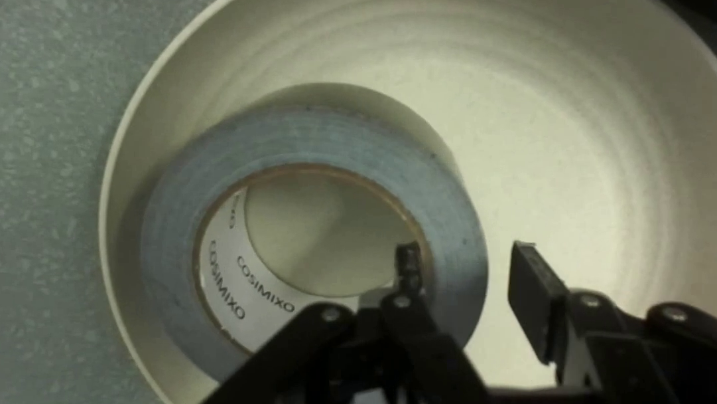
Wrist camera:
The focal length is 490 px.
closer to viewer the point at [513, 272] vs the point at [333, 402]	point at [333, 402]
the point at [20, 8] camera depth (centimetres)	19.3
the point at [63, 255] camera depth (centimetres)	23.3
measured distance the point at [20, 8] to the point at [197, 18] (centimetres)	7.6
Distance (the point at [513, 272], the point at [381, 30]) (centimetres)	10.1
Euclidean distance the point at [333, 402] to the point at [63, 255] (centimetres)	17.7
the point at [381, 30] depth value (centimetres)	18.3
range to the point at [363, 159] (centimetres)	15.4
